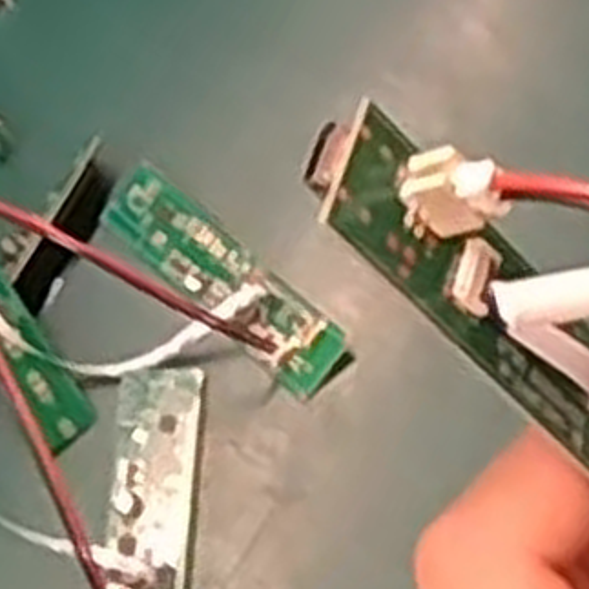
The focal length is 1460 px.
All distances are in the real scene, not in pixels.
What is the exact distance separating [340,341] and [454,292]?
9.43 inches

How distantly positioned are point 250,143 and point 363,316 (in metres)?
0.064

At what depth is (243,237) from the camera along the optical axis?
1.373 ft

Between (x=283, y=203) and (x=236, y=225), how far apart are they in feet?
0.049

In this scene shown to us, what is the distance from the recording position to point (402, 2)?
45.1 centimetres

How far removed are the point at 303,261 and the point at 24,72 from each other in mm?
113

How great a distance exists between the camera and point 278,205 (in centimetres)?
42.1

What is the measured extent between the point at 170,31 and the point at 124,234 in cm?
7.0

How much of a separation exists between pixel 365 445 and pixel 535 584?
0.760 ft

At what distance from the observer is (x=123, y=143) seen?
437 millimetres

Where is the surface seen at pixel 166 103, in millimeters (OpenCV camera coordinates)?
(-39, -58, 441)

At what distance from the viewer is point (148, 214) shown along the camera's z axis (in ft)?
1.401

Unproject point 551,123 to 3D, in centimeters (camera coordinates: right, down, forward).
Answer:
(7.6, -5.1, 42.5)

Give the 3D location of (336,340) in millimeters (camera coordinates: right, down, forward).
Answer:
(12, 12, 405)

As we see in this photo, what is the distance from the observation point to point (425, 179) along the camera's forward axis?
16.0 cm

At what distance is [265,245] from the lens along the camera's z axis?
0.416 metres

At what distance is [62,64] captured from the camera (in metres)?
0.453

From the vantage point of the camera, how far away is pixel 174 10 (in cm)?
45.5
